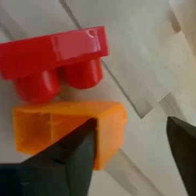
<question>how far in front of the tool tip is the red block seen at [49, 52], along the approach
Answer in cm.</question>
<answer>0.6 centimetres</answer>
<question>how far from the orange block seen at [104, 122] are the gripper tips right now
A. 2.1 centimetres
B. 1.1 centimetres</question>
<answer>A. 2.1 centimetres</answer>
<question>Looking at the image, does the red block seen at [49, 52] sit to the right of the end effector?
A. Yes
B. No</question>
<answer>B. No</answer>
